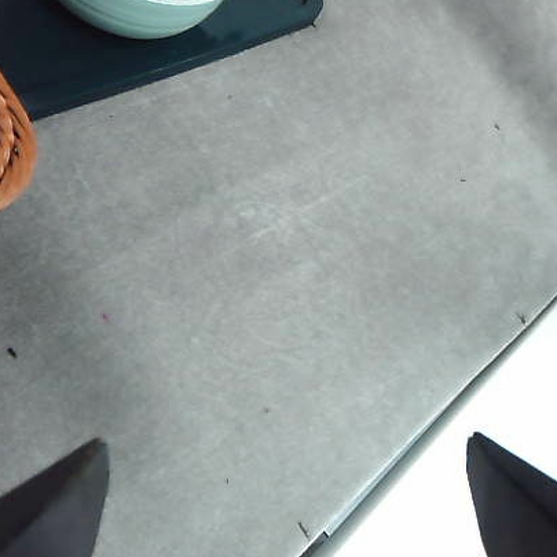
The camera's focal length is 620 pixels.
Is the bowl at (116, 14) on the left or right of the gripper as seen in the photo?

Confirmed: left.

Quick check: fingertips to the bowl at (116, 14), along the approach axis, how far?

Around 9.3 inches to go.

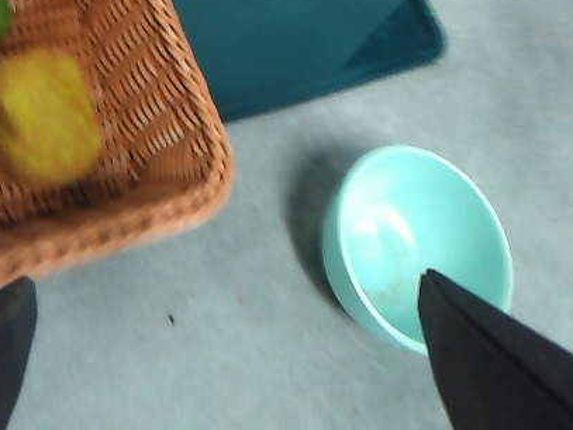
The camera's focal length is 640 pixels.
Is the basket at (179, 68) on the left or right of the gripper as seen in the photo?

Confirmed: left.

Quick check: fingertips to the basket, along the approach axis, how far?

Around 9.0 inches to go.

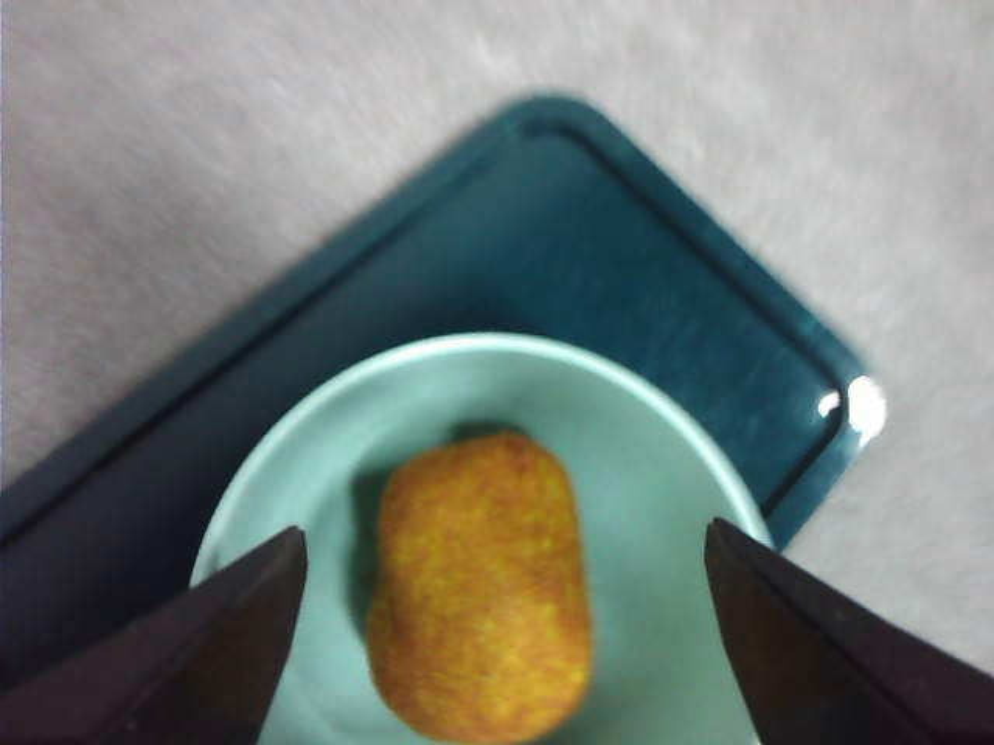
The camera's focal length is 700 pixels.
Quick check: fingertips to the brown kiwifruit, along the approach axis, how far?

Around 1.0 inches to go.

